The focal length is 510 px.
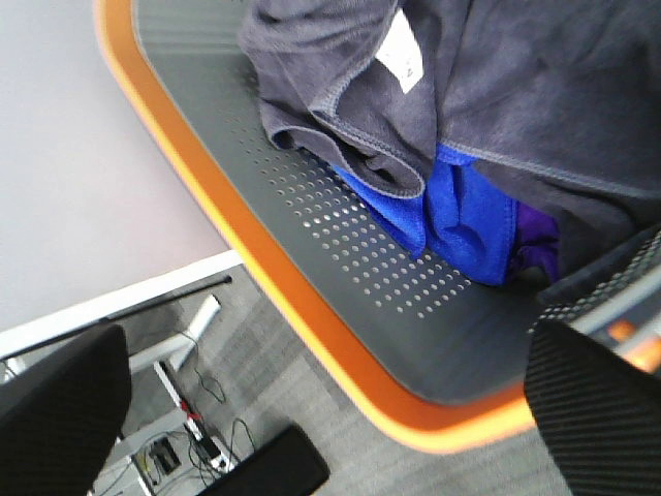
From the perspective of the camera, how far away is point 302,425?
1953 mm

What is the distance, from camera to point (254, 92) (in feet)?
1.418

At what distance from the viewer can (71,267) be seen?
385mm

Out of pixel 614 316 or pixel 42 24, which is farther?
pixel 42 24

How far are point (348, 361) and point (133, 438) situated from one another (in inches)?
104.81

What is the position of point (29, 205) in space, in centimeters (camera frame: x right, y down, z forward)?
(-22.0, -1.5, 37.8)

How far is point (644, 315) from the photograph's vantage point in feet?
0.643

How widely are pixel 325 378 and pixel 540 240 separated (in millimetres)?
1511

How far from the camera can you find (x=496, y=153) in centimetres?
31.5

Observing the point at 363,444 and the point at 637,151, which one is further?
the point at 363,444

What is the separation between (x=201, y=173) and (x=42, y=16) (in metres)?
0.226

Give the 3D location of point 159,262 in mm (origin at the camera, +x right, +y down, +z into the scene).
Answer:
(-141, 31, 428)

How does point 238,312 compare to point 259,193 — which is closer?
point 259,193

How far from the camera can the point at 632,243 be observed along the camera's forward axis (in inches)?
11.98

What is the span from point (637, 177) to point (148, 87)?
0.329 meters

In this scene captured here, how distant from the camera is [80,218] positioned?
1.306 ft

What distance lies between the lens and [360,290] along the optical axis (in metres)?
0.337
